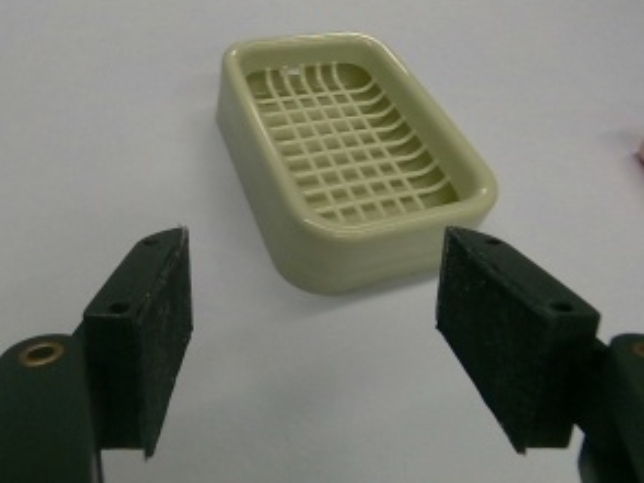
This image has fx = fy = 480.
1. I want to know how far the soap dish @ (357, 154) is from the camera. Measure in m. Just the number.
0.209
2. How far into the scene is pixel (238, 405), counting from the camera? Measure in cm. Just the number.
14.7
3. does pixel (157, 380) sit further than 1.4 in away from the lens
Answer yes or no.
yes
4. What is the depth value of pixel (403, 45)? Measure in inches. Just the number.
11.8
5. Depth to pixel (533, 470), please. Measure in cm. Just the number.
15.5
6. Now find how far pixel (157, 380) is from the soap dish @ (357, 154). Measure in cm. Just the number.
15.3
